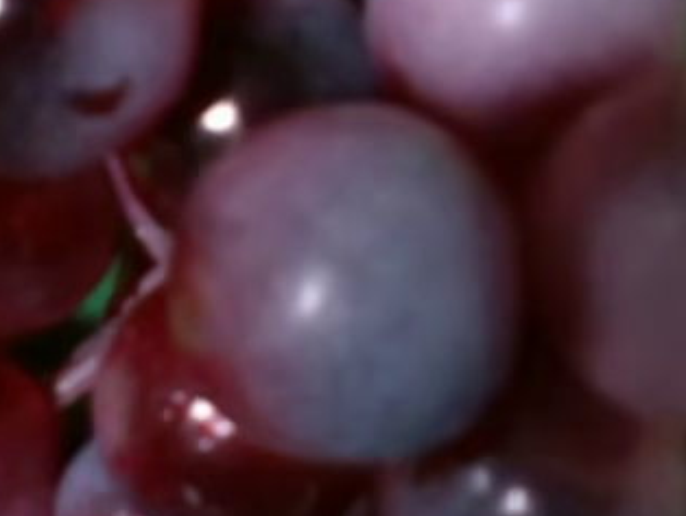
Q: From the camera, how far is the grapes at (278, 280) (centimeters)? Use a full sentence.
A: The grapes at (278, 280) has a depth from the camera of 7 cm.
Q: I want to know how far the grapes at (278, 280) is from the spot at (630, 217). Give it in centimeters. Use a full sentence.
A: Measured in 3D, the distance from the grapes at (278, 280) to the spot at (630, 217) is 2 cm.
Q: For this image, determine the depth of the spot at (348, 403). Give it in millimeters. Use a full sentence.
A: The range from the camera to the spot at (348, 403) is 67 mm.
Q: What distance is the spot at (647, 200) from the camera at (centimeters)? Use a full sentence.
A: The z-distance from the camera to the spot at (647, 200) is 7 cm.
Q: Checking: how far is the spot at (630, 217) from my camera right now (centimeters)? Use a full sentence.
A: From where the picture was taken, the spot at (630, 217) is about 7 cm away.
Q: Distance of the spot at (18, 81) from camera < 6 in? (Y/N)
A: Y
